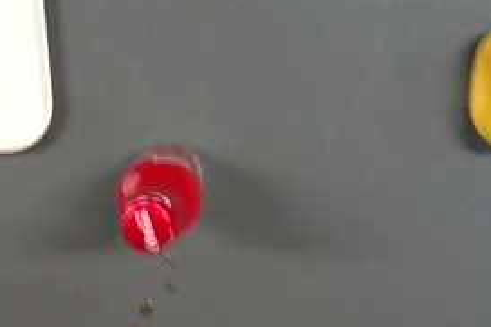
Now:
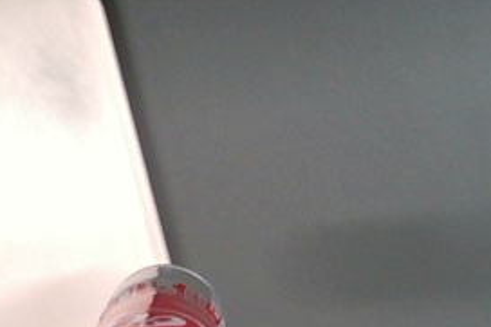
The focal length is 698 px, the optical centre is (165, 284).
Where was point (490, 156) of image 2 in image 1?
[345, 3]
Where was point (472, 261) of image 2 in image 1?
[317, 100]
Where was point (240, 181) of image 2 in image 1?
out of view
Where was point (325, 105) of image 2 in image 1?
out of view
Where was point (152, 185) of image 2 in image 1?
out of view
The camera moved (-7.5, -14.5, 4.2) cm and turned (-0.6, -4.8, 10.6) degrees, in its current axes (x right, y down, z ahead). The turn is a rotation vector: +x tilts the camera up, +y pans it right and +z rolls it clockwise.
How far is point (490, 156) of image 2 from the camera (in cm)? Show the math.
In image 1: (345, 3)
Lens distortion: small
With the camera's turn undone = (345, 3) rotated by (0.6, 4.8, -10.6) degrees = (352, -47)
Disparity in y = -47 − 156 = -203 px
Pixels from centre = -47 − 284 = -331 px
Depth = (focal length × move down − pixels from centre × move ahead) ÷ disparity = (698 × (-14.5) − (-331) × 4.2) ÷ (-203) = (-10121 − (-1390.2)) ÷ (-203) = -8730.8 ÷ (-203) = 43.0 cm
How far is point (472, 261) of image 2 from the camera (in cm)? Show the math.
In image 1: (317, 100)
Lens distortion: small
With the camera's turn undone = (317, 100) rotated by (0.6, 4.8, -10.6) degrees = (341, 58)
Disparity in y = 58 − 261 = -203 px
Pixels from centre = 58 − 284 = -226 px
Depth = (focal length × move down − pixels from centre × move ahead) ÷ disparity = (698 × (-14.5) − (-226) × 4.2) ÷ (-203) = (-10121 − (-949.2)) ÷ (-203) = -9171.8 ÷ (-203) = 45.2 cm
